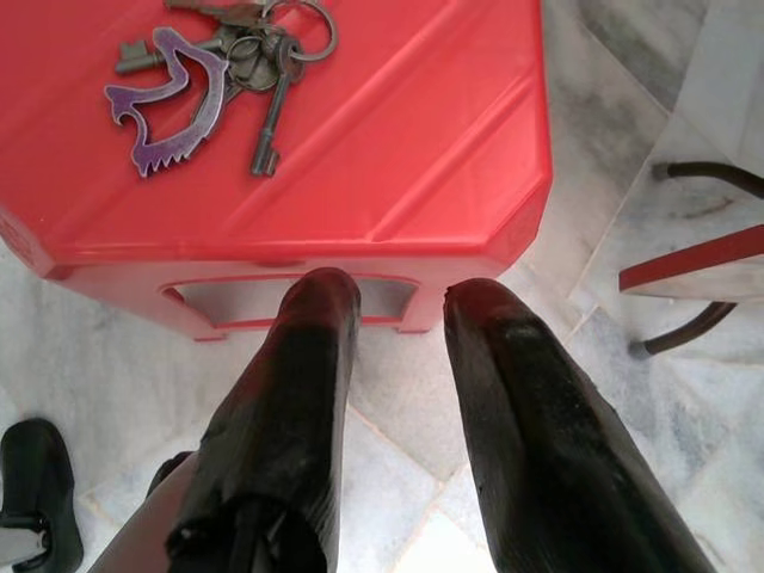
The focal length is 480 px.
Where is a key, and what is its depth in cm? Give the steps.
Location: (290, 68)
Edges: (265, 174), (294, 39)
Span in the image = sqrt((294 - 265)**2 + (174 - 39)**2) = 138 px
Real span ~ 6.4 cm
Distance from the camera = focal length * real span / span in the image = 480 * 6.4 / 138 = 22.3 cm
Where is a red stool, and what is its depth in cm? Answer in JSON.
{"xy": [412, 179], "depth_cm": 21.8}
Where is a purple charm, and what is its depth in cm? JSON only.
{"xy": [173, 148], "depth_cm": 20.6}
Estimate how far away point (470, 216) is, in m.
0.22
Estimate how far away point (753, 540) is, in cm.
67.9
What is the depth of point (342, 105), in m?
0.22
